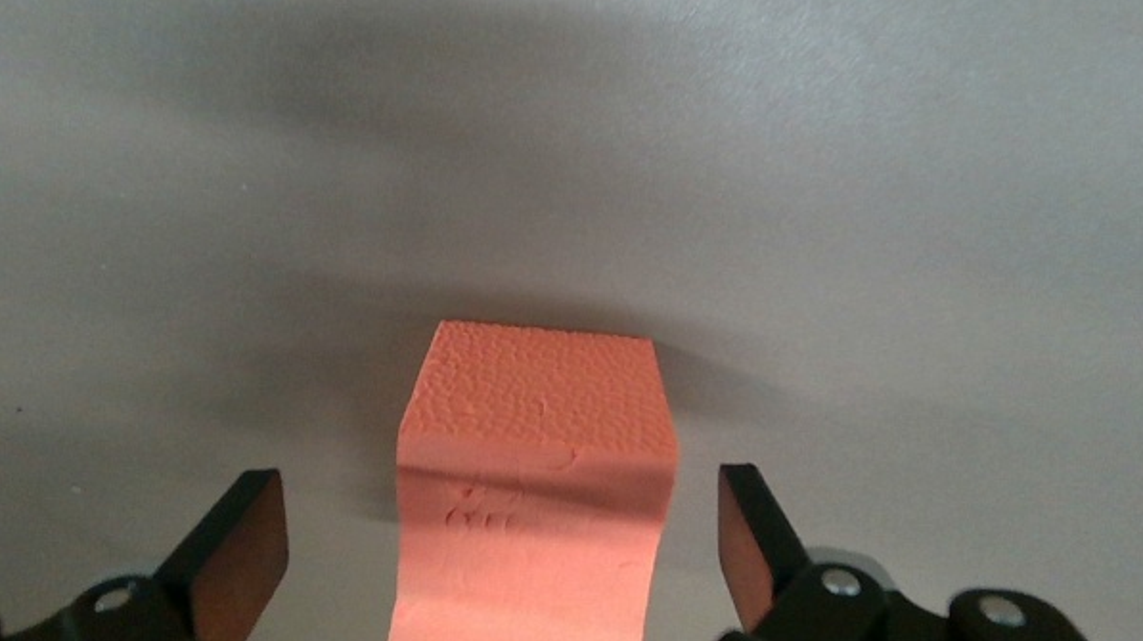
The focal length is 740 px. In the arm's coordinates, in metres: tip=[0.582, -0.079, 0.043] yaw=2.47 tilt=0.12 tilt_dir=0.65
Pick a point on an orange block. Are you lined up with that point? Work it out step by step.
Orange block: pixel (537, 517)
Where the gripper would land: (505, 500)
Error right in the picture ≈ 0.008 m
Error up in the picture ≈ 0.003 m
Picture right, in the arm's axes = (cos(yaw), sin(yaw)) = (cos(2.47), sin(2.47)) = (-0.783, 0.622)
Picture up, in the arm's axes = (-sin(yaw), cos(yaw)) = (-0.622, -0.783)
Move = error right * picture right + error up * picture up = 0.008 * (-0.783, 0.622) + 0.003 * (-0.622, -0.783) = (-0.008, 0.003) m
Target = tip + move = (0.582, -0.079) + (-0.008, 0.003) = (0.574, -0.076) m
Distance to move = sqrt((-0.008)^2 + 0.003^2) = 0.009 m
Lined up (within 0.02 m)? 0.009 < 0.02, so yes
